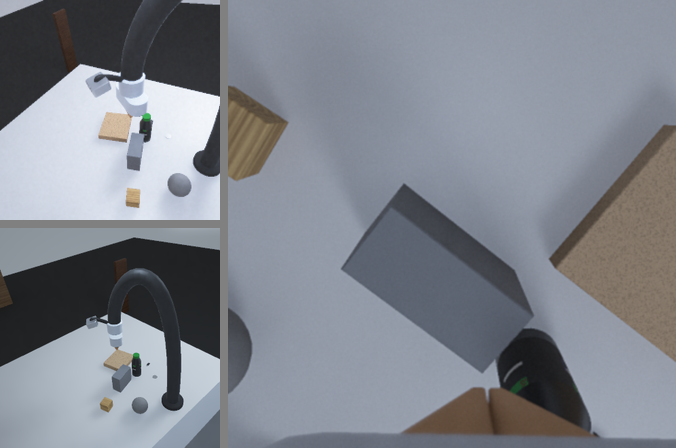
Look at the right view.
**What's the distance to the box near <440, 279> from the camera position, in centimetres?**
27.1 centimetres.

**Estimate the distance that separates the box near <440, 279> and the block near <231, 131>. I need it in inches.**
5.7 inches.

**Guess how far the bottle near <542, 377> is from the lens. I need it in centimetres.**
29.8 centimetres.

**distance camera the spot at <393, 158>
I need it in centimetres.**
34.0 centimetres.

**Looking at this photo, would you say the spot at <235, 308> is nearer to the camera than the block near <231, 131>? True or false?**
False.

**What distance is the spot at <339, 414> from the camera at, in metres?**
0.379 metres.

